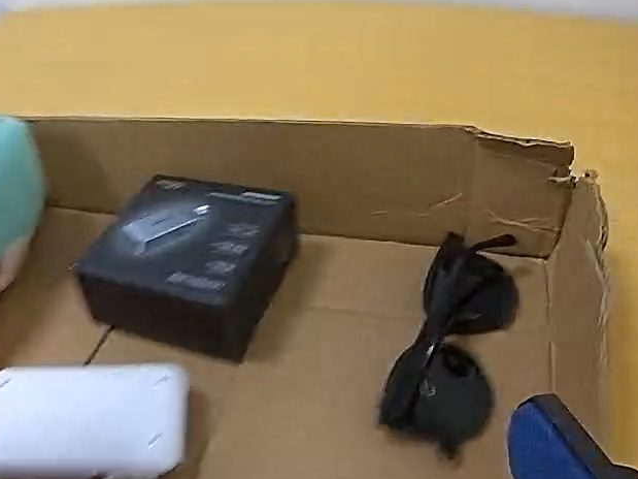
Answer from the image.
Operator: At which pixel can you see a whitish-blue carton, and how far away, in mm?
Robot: No whitish-blue carton in view, so I can't say.
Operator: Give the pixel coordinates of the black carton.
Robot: 189,263
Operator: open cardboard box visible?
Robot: Yep
